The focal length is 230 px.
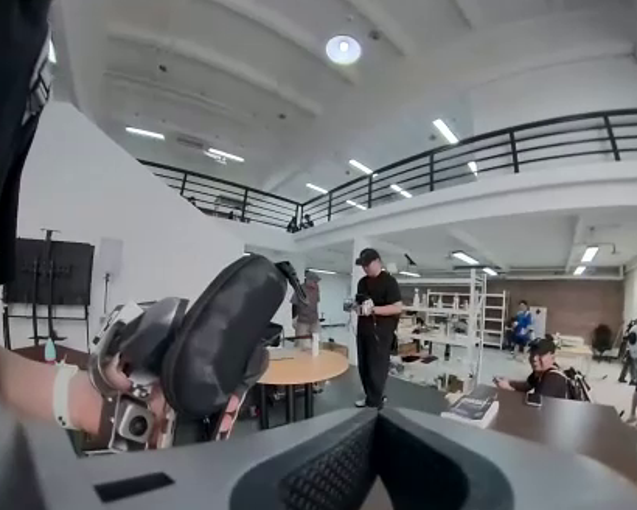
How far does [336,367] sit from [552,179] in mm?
2941

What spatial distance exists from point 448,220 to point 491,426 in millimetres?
2759

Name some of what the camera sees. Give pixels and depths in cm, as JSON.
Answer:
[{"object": "case", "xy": [221, 333], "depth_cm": 16.8}]

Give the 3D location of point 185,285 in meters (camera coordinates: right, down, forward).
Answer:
(-2.019, 0.396, 3.469)

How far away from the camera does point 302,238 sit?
5.80m

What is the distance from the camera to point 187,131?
6.94m

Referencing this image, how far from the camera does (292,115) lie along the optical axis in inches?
245.37

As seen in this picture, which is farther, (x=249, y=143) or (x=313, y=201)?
(x=249, y=143)

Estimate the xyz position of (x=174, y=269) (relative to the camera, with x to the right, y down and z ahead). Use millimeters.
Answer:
(-2124, 157, 3374)

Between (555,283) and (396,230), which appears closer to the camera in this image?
(396,230)

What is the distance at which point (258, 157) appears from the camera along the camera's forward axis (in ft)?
26.83

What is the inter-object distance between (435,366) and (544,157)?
3.28 m

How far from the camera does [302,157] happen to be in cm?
698.8

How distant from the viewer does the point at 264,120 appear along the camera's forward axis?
6537 millimetres

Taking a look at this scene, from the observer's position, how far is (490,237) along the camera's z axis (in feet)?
12.09

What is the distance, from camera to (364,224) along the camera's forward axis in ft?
13.68

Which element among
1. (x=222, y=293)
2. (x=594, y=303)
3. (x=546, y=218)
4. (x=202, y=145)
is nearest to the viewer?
(x=222, y=293)

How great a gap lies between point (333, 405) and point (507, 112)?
4.70 m
